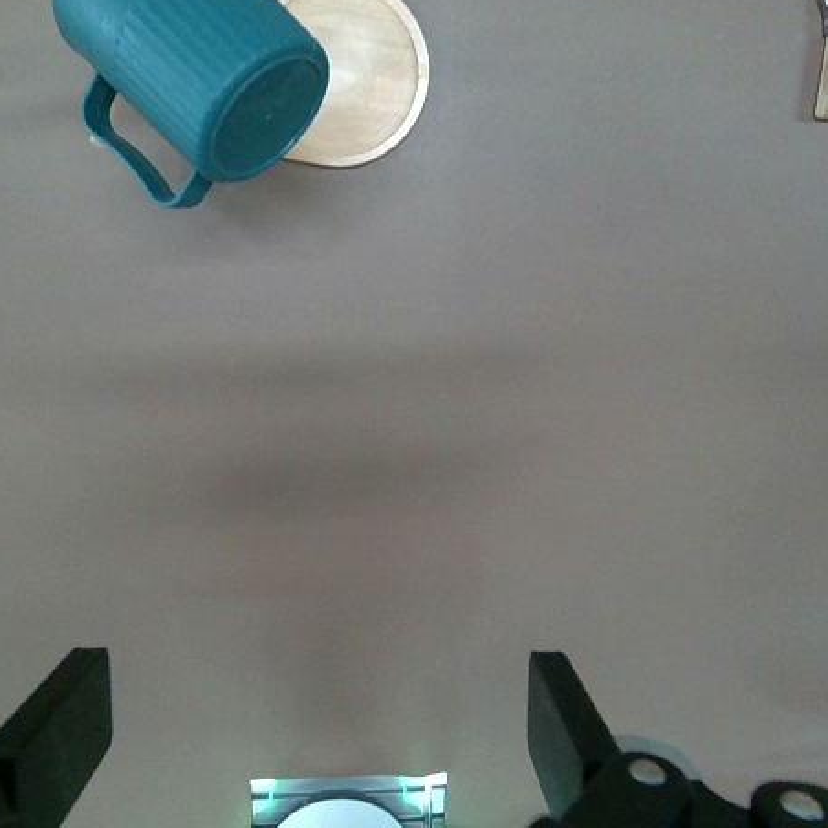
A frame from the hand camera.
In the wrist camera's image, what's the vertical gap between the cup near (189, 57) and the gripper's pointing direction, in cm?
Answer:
18.9 up
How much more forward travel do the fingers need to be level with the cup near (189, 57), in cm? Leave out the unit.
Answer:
14.2
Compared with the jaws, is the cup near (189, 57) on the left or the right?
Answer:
left
